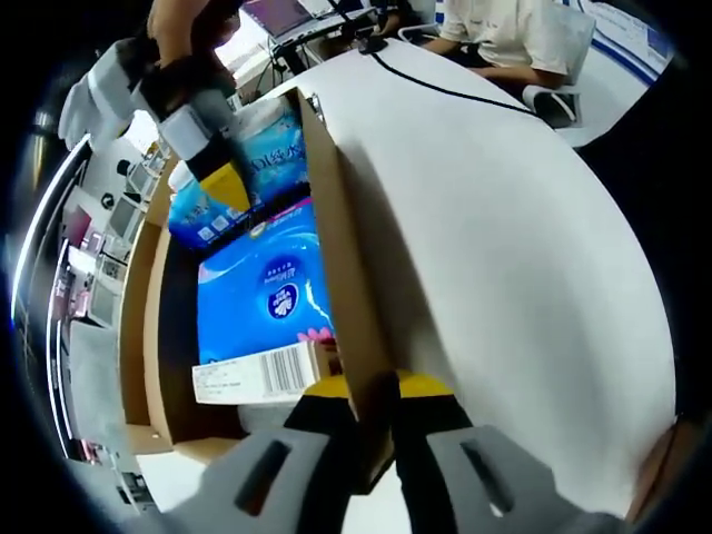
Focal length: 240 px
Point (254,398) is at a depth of 10.4 centimetres.
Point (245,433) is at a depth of 13.7 centimetres.
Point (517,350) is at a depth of 12.7 centimetres.
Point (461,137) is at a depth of 20.0 centimetres.
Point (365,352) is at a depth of 10.9 centimetres.
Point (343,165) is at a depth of 23.6 centimetres.
